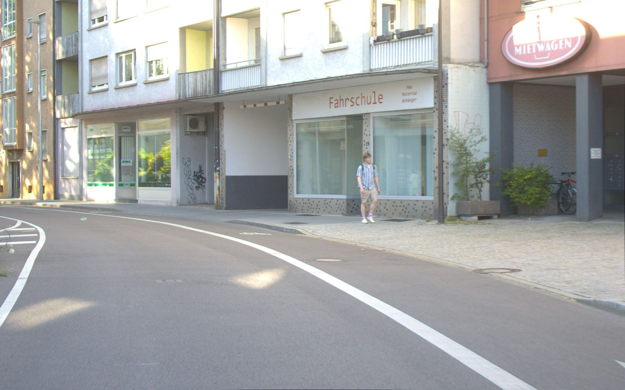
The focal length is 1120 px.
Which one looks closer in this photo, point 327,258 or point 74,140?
point 327,258

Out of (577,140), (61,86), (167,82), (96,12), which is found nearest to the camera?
(577,140)

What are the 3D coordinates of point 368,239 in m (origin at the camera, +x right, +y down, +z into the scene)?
(1.29, 1.05, 24.59)

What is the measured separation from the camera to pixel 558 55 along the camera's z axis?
2728 centimetres

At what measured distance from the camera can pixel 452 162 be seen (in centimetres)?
2861

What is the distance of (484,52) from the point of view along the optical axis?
2944 centimetres

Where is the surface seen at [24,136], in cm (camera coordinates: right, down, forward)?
(-1524, -287, 5940)

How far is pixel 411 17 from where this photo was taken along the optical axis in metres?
32.2

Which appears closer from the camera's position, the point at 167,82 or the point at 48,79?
the point at 167,82

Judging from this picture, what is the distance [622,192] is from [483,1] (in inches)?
279

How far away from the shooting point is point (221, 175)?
141 feet

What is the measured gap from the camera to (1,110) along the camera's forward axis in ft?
206

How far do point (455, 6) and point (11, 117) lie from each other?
38.0 m

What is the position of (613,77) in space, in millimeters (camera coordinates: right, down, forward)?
(7243, -2703, 26668)

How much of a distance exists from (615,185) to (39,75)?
34.8 m

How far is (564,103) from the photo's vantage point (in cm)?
3081

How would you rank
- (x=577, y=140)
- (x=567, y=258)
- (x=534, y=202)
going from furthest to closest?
(x=577, y=140) > (x=534, y=202) > (x=567, y=258)

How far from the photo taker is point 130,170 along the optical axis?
47.7 m

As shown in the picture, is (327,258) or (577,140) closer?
(327,258)

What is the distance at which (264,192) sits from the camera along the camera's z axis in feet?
131

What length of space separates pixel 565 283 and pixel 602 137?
11111 millimetres

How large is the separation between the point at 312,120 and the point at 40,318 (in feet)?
79.1

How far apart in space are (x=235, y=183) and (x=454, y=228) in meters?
14.5
